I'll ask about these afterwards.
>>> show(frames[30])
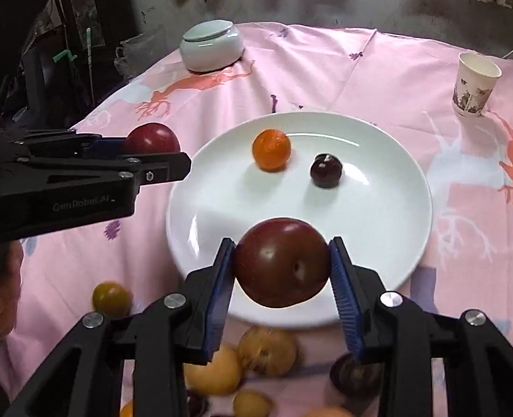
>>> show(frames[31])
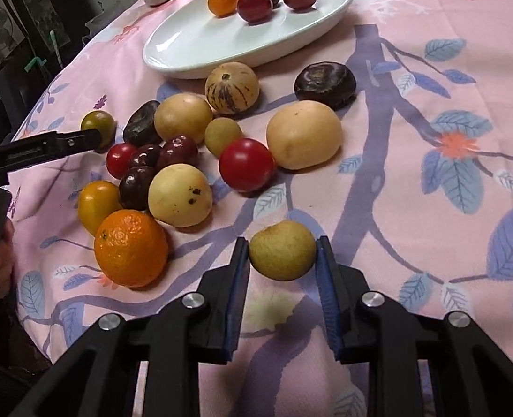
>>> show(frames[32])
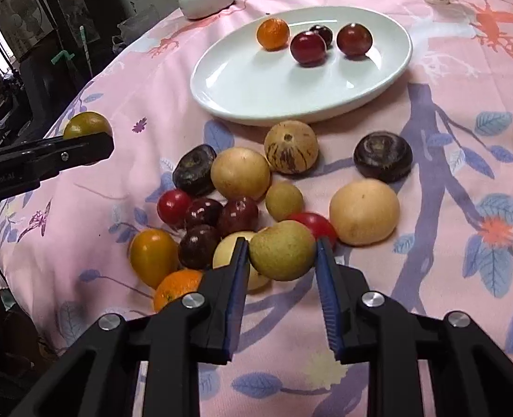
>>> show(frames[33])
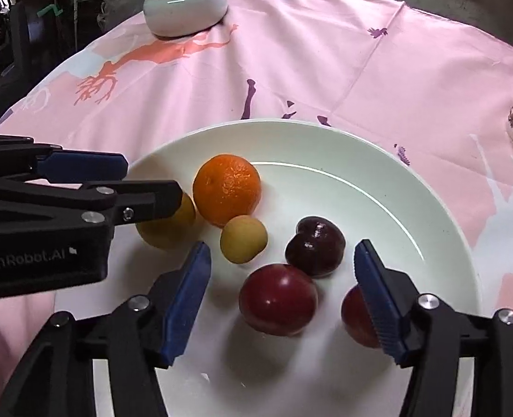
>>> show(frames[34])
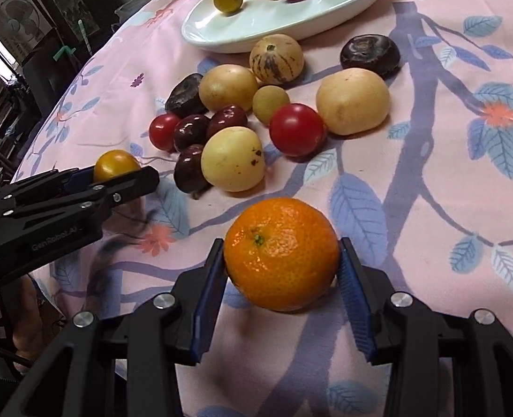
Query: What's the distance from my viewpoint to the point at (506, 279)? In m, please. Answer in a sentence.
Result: From where the picture was taken, the point at (506, 279) is about 0.087 m away.
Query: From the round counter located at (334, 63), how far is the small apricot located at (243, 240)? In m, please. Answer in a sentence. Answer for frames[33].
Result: The real-world distance between the round counter located at (334, 63) and the small apricot located at (243, 240) is approximately 0.245 m.
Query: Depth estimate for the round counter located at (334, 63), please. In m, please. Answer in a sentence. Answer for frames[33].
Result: The camera is separated from the round counter located at (334, 63) by 0.292 m.
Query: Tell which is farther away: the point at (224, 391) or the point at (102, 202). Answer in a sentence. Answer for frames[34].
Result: Seen from the camera, of the point at (224, 391) and the point at (102, 202) the further one is the point at (102, 202).
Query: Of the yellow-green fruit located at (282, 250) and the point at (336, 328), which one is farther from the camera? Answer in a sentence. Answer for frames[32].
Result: Of the pair the point at (336, 328) and the yellow-green fruit located at (282, 250), the one farther out is the yellow-green fruit located at (282, 250).
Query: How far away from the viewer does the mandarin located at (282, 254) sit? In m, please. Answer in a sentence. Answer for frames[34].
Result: The range from the camera to the mandarin located at (282, 254) is 0.100 m.
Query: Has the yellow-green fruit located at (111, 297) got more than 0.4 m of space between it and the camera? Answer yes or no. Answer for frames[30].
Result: No
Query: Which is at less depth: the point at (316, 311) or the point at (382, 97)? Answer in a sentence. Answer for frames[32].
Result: Comparing the point at (316, 311) and the point at (382, 97), the smaller distance from the camera belongs to the point at (316, 311).
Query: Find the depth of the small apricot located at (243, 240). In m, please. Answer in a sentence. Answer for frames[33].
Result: The z-distance from the camera to the small apricot located at (243, 240) is 0.159 m.
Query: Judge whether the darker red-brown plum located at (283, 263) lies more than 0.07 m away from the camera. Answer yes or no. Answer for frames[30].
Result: Yes
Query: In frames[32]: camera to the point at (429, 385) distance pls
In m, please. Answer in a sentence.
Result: The depth of the point at (429, 385) is 0.112 m.
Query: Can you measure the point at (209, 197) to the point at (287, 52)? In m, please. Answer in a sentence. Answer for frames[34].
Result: A string stretched from the point at (209, 197) to the point at (287, 52) would measure 0.118 m.
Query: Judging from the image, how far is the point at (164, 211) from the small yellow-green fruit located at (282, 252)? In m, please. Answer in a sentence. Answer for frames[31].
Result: The straight-line distance between the point at (164, 211) and the small yellow-green fruit located at (282, 252) is 0.078 m.
